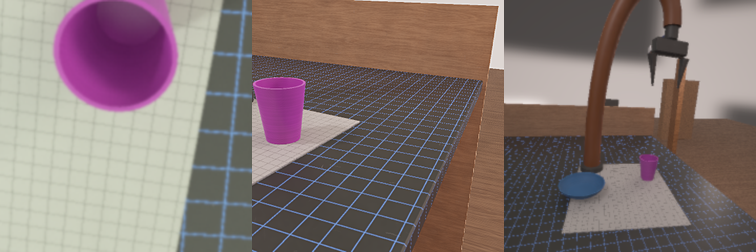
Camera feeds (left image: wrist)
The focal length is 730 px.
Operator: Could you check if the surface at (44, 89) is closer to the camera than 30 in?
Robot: yes
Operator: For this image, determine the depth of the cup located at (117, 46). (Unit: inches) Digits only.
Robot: 18.6
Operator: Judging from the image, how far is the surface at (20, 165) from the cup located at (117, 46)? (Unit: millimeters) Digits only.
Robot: 120
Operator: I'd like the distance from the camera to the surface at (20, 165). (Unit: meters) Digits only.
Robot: 0.530
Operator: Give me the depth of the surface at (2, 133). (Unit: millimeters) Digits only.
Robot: 520
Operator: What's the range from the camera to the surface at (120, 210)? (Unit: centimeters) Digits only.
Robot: 53.8
